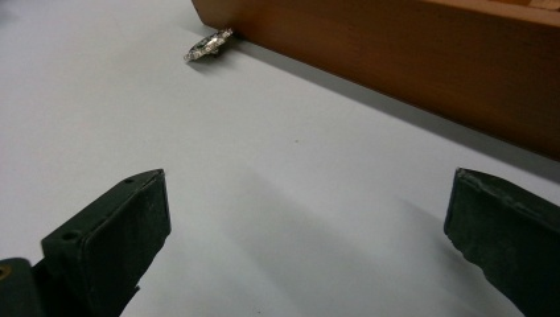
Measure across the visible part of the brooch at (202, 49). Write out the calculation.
Physical size ~ 3.7 cm
Edge pixels: (183, 59), (232, 35)
Apparent size = sqrt((232 - 183)**2 + (59 - 35)**2) = 55 px
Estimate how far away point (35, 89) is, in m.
0.22
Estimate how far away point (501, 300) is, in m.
0.09
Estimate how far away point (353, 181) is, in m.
0.12
